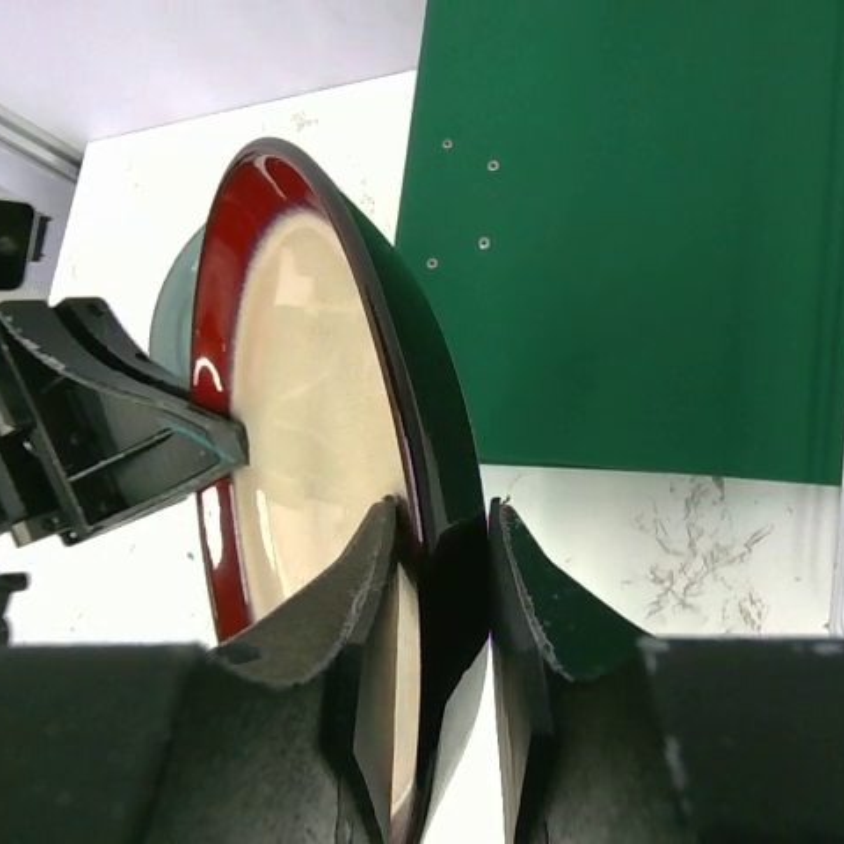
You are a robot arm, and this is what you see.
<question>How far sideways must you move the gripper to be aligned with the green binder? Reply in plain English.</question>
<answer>The left/right gap between the gripper fingers and the green binder measures 107 mm to the right.</answer>
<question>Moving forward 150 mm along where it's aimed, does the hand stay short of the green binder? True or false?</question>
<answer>true</answer>
